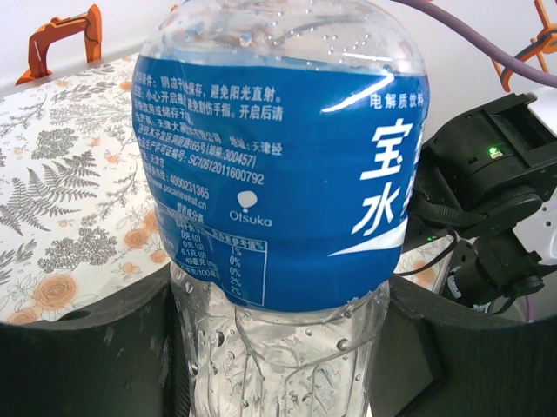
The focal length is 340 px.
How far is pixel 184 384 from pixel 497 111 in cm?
26.7

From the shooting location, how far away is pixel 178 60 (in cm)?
6.6

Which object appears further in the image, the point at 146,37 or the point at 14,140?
the point at 146,37

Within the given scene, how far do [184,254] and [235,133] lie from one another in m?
0.034

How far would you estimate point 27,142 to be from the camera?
48.7 cm

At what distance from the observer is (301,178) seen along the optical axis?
2.55 inches

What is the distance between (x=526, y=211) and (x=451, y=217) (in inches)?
1.96

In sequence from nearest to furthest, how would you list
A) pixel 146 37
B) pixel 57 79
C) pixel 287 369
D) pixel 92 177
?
1. pixel 287 369
2. pixel 92 177
3. pixel 57 79
4. pixel 146 37

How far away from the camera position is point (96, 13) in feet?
2.030

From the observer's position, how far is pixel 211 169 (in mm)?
69

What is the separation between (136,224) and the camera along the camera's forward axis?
17.88 inches

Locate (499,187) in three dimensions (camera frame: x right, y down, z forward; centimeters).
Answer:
(15.0, -1.5, 22.6)

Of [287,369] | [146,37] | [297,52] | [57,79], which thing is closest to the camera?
[297,52]

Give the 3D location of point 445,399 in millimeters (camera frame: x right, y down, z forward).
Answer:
(32, 36, 64)

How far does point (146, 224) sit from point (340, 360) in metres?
0.414

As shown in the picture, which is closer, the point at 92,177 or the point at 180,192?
the point at 180,192

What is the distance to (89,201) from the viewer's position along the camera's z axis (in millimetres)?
456

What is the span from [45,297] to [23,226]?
10.2cm

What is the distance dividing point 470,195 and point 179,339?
219 mm

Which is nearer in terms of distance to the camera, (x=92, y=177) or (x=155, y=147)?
(x=155, y=147)

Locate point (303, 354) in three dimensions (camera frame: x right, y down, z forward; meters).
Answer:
(0.007, 0.038, 0.089)

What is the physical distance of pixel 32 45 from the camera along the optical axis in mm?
562

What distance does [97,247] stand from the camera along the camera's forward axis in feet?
1.384
